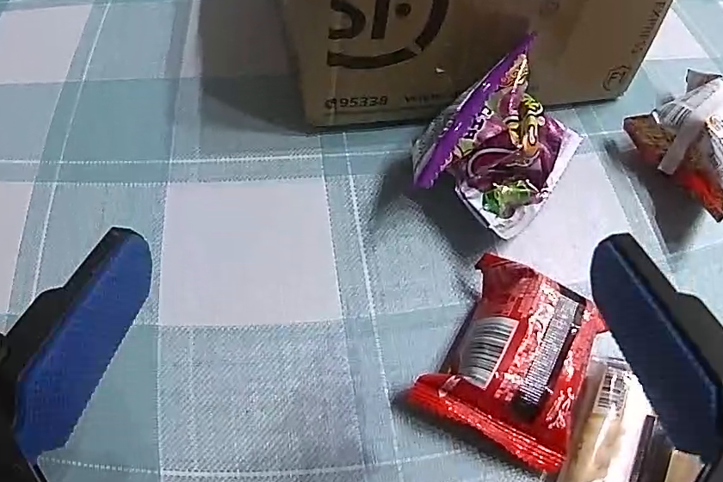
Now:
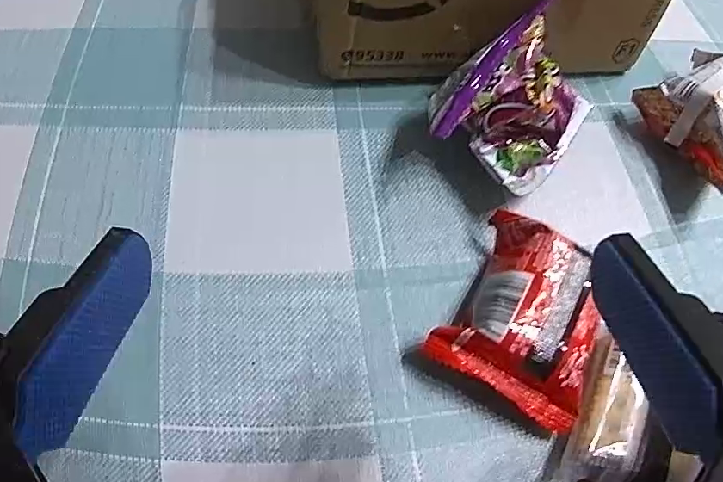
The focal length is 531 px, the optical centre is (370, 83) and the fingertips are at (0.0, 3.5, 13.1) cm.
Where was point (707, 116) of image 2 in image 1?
[700, 143]
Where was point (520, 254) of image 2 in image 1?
[505, 299]
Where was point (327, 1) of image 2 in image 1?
[306, 52]
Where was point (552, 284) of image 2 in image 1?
[538, 329]
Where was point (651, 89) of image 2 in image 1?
[643, 118]
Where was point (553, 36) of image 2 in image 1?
[539, 71]
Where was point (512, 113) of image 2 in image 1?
[496, 157]
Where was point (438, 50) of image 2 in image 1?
[422, 93]
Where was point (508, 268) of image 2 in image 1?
[494, 313]
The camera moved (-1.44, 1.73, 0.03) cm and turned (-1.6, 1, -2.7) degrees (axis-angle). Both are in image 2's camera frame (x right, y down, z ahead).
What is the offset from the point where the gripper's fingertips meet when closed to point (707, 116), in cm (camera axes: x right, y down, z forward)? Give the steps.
Match in image 1: (700, 143)
Lens distortion: too large to triangulate
Depth by eye ≈ 27.7 cm
Right of the camera ≈ 20.6 cm
Down from the camera ≈ 2.0 cm
From the fingertips = (right, down, depth) - fingertips = (20.6, 2.0, 27.7) - (0.0, 3.5, 13.1) = (20.6, -1.5, 14.6) cm
Between the fingers? no
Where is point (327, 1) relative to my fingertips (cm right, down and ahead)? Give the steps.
Match in image 1: (306, 52)
Lens distortion: small
Corrected for the turn = (306, 52) rotated by (1.6, -1, 2.7) degrees = (298, 34)
Shift in y = 34 - 1 = 33 px
Pixels from centre = 34 - 83 = -49 px
Depth = (focal length * move down - pixels from centre * move ahead) / shift = (531 * 1.73 - (-49) * 0.03) / 33 = (918.63 - (-1.47)) / 33 = 920.1 / 33 = 27.9 cm
Right of the camera = (x - centre x) * depth / focal length = (327 - 370) * 27.9 / 531 = -2.3 cm
Down from the camera = (y - centre y) * depth / focal length = (1 - 83) * 27.9 / 531 = -4.3 cm
From the fingertips = (right, down, depth) - fingertips = (-2.3, -4.3, 27.9) - (0.0, 3.5, 13.1) = (-2.3, -7.8, 14.8) cm
Between the fingers? no
